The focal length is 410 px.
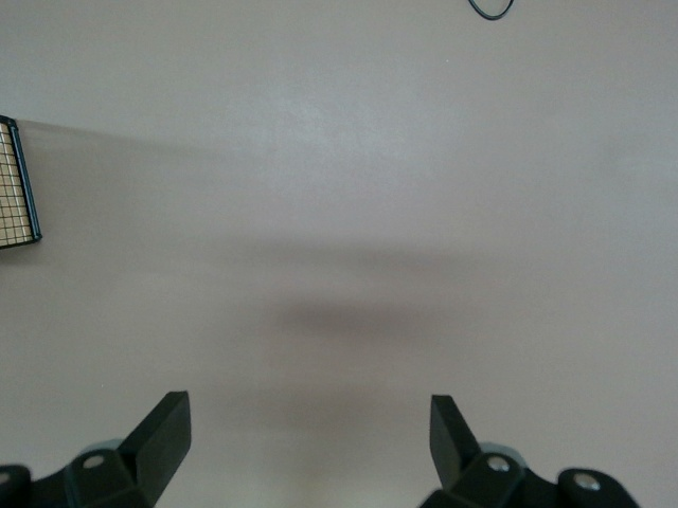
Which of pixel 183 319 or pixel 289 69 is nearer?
pixel 289 69

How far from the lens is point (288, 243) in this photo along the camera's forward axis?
54.4cm

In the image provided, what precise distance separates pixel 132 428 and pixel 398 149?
0.546 meters

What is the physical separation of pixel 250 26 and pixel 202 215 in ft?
0.790

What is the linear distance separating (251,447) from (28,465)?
333 millimetres

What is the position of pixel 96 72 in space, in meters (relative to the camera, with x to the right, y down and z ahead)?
(-0.304, -0.228, 0.504)

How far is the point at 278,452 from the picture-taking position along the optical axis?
0.602 m

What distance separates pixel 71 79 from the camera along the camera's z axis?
506 mm

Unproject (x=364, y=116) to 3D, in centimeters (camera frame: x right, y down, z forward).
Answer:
(2.9, -17.5, 51.6)

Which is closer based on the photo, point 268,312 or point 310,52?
point 310,52

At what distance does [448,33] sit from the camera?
1.636ft

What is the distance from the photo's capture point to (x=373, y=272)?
0.553m

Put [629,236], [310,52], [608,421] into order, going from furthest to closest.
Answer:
[608,421] > [629,236] > [310,52]

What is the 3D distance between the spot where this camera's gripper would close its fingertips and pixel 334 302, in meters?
0.396

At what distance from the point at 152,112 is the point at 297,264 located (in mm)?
265

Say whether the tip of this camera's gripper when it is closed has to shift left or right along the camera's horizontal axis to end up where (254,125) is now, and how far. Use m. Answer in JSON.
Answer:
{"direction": "left", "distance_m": 0.099}

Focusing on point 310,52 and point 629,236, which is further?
point 629,236

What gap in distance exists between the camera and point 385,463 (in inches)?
23.88

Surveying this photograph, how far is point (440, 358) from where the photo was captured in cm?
57.6

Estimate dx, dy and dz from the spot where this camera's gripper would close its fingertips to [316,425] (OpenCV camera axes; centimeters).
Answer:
(-2.6, 18.8, 43.1)

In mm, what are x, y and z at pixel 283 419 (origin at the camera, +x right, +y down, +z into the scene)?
(-84, 238, 592)

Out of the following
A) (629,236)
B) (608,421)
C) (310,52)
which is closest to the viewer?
(310,52)

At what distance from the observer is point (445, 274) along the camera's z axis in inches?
21.81

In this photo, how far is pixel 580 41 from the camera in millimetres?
502

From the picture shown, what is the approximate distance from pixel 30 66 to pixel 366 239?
471mm

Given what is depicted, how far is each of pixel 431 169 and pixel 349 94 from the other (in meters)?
0.141

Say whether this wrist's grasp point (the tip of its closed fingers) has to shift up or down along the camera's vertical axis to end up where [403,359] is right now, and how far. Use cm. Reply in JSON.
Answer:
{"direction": "down", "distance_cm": 8.6}
